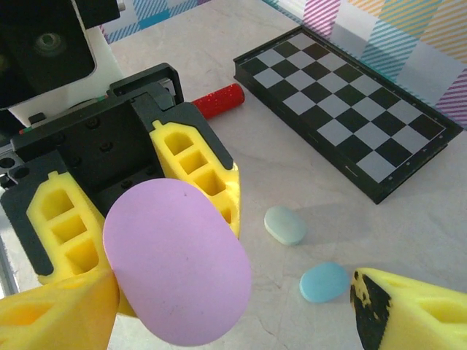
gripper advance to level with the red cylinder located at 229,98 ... 17.5 inches
